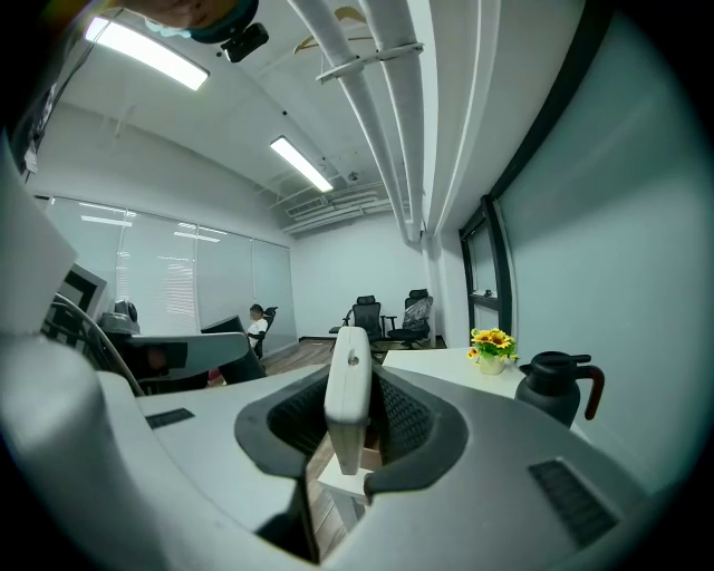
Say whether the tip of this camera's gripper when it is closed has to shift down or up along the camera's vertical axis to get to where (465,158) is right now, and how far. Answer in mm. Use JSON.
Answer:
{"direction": "up", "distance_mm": 774}

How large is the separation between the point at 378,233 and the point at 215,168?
11.389ft

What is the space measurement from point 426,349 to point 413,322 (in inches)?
21.85

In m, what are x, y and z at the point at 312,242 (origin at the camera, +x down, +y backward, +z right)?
(-1.023, -3.980, -1.058)

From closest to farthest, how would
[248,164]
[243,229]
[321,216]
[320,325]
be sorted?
[248,164], [243,229], [321,216], [320,325]

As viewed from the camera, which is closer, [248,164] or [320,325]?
[248,164]

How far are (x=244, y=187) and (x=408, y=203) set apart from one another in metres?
3.36

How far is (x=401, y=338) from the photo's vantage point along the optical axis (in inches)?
91.61

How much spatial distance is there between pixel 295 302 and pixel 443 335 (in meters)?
3.40

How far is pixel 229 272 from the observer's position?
2.53 metres

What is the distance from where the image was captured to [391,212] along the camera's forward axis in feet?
11.17

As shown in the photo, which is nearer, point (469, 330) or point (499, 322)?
point (499, 322)

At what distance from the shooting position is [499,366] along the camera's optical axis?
492 millimetres

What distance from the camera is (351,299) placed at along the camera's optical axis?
11.951 feet

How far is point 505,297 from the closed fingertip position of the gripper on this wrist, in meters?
1.50

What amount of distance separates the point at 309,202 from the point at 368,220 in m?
1.31

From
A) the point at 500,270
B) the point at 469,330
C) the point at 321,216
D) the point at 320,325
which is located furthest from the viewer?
the point at 320,325

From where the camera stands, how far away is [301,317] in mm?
3999

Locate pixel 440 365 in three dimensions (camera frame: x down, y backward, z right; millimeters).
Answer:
(366, -674, 379)

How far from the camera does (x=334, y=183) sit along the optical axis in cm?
311.0

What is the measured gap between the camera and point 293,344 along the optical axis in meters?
3.82

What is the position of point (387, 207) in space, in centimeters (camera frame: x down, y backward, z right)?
(-149.6, -310.0, 61.4)

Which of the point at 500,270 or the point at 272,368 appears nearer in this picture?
the point at 500,270

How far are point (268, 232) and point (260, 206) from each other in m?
0.60

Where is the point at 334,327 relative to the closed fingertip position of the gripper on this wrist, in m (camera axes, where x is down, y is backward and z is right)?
(0.848, -3.343, -0.457)

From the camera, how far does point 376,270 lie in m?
3.49

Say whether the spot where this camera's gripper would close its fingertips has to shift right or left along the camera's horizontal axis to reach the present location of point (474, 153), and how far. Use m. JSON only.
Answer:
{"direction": "right", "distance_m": 0.633}
